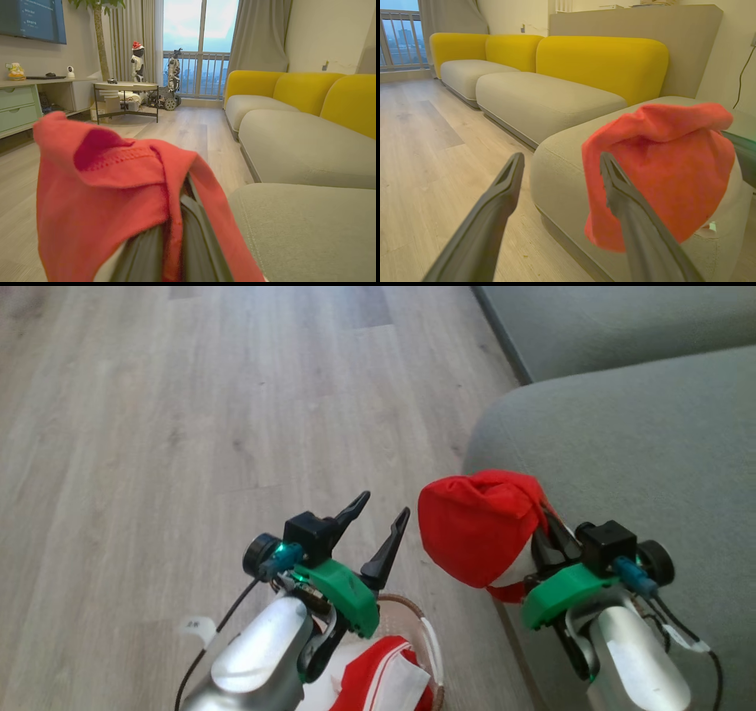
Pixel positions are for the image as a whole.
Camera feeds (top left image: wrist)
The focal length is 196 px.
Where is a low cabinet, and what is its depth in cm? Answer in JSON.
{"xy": [7, 106], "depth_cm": 139.5}
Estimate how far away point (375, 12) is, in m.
1.435
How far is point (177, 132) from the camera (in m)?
2.125
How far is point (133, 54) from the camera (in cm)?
348.7
